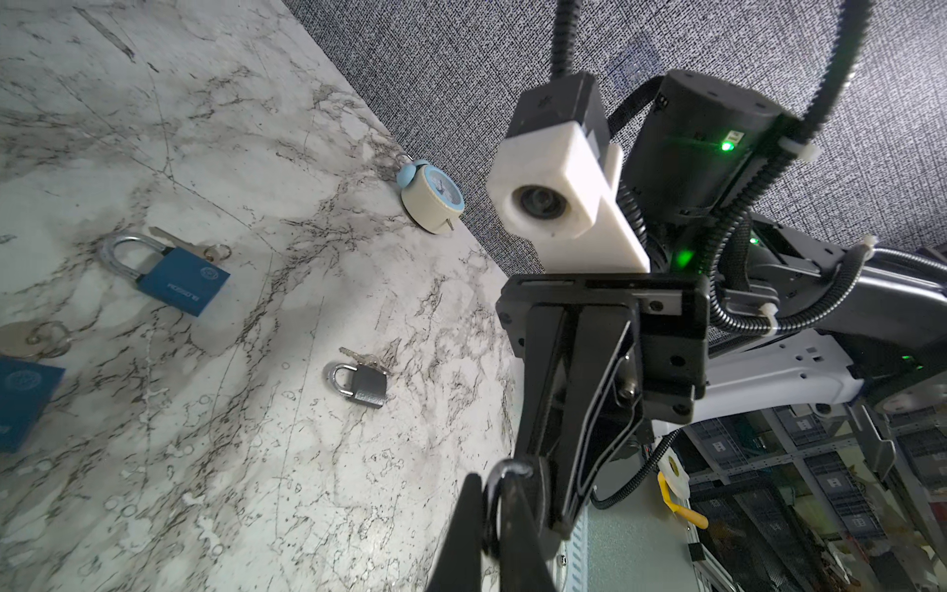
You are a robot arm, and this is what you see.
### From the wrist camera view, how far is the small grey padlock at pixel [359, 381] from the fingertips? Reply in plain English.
The separation between the fingertips and the small grey padlock at pixel [359, 381] measures 22.2 cm.

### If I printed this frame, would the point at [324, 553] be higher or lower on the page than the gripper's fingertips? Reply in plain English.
In the frame, the point at [324, 553] appears lower than the gripper's fingertips.

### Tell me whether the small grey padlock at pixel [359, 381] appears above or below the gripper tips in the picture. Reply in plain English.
The small grey padlock at pixel [359, 381] appears above the gripper tips in the picture.

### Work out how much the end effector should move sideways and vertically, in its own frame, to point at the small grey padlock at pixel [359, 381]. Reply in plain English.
The sideways and vertical offset from the gripper's axis to the small grey padlock at pixel [359, 381] is 10.8 cm left and 9.8 cm down.

